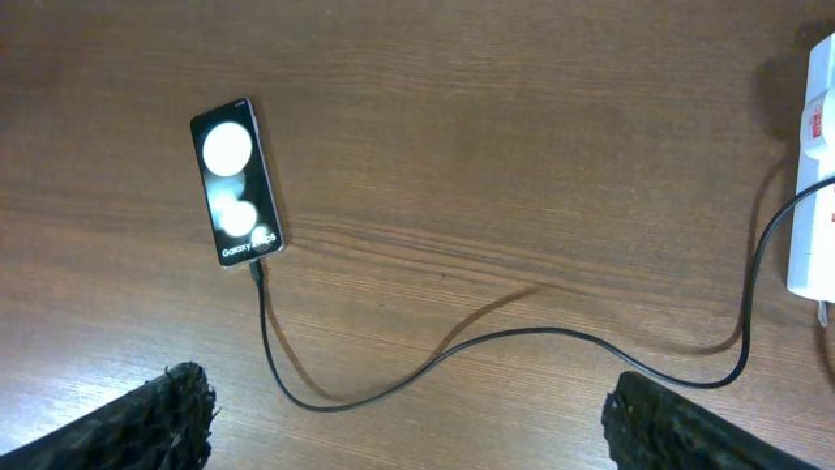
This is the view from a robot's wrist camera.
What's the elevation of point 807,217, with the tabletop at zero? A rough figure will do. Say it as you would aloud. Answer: two centimetres
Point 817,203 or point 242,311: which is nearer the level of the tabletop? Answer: point 242,311
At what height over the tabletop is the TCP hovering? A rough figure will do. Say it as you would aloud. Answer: twenty-nine centimetres
